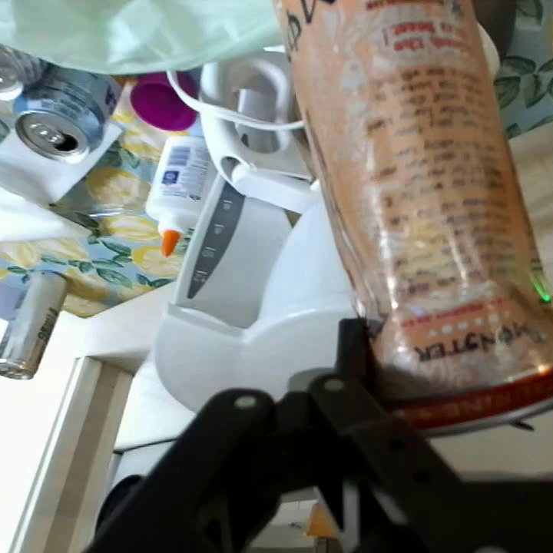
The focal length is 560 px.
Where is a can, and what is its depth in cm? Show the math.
Pixel: (22, 346)
Opposite edges: (10, 377), (51, 273)
Span in pixels = √((51 − 10)² + (377 − 273)²) = 112 px
Actual span ≈ 15.5 cm
Depth = focal length × actual span / span in pixels = 560 × 15.5 / 112 = 77.5 cm
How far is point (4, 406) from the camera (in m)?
3.827
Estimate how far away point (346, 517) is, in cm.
10.7
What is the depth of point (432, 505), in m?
0.080
